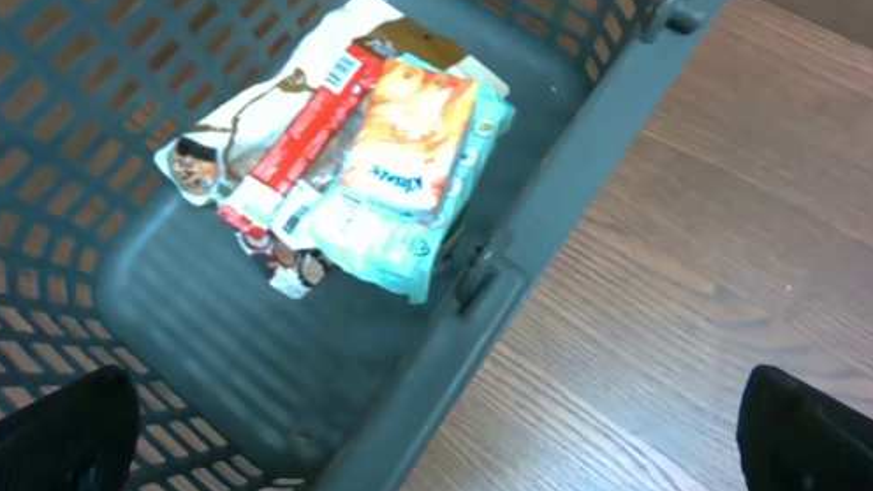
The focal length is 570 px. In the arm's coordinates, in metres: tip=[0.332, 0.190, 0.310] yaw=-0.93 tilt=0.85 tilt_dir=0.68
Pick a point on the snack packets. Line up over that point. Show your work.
Snack packets: at (366, 157)
Spot straight below the gripper: (430, 407)
Offset right in the image: about -0.037 m
Offset up in the image: about 0.121 m
Image right, in the arm's axes = (cos(yaw), sin(yaw)) = (cos(-0.93), sin(-0.93)) = (0.598, -0.802)
Image up, in the arm's axes = (-sin(yaw), cos(yaw)) = (0.802, 0.598)
Move = offset right * image right + offset up * image up = -0.037 * (0.598, -0.802) + 0.121 * (0.802, 0.598) = (0.075, 0.102) m
Goal = tip + move = (0.332, 0.190) + (0.075, 0.102) = (0.407, 0.292) m
Distance to move = sqrt(0.075^2 + 0.102^2) = 0.127 m
Lined up to begin with (within 0.02 m)? 0.127 >= 0.02, so no
